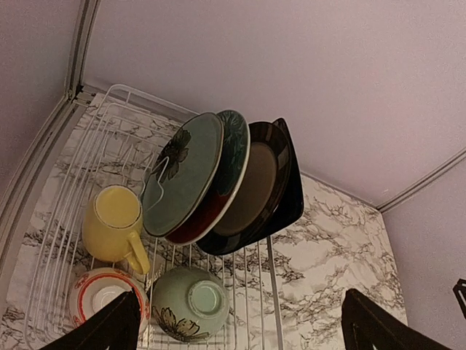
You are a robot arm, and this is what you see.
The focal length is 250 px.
Which half of the picture (right or left) would you mask so that the part of the dish rack seen at (117, 140) stays visible? Right
If grasping right here misses the yellow mug, should the retry be further to the left or right in the camera view? Left
